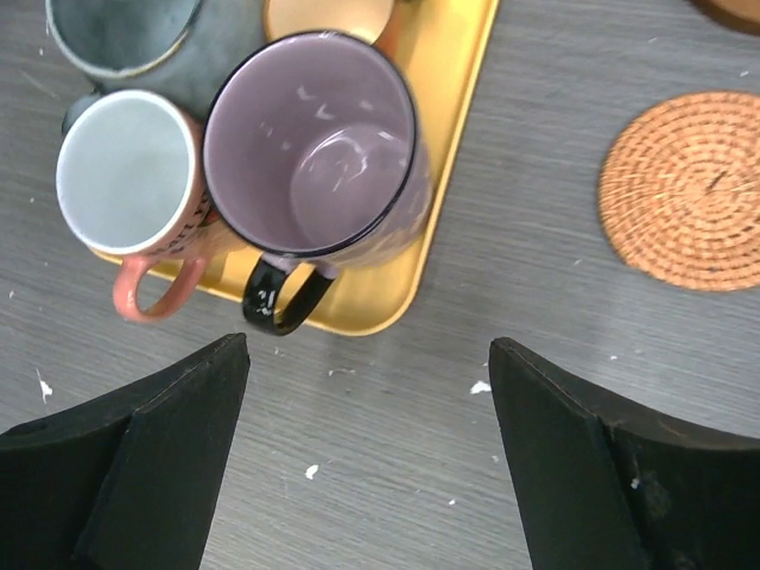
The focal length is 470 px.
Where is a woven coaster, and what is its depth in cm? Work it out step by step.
Position in the image: (695, 191)
Opposite edges: (679, 96), (679, 285)
Span in pixels = 285 - 96 = 189 px
Real span ≈ 9.3 cm
Distance from the camera = focal length × real span / span in pixels = 470 × 9.3 / 189 = 23.1 cm
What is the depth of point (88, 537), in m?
0.069
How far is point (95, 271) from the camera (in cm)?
30.0
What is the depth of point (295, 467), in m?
0.267
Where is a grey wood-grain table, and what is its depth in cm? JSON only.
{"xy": [416, 475], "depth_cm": 25.2}
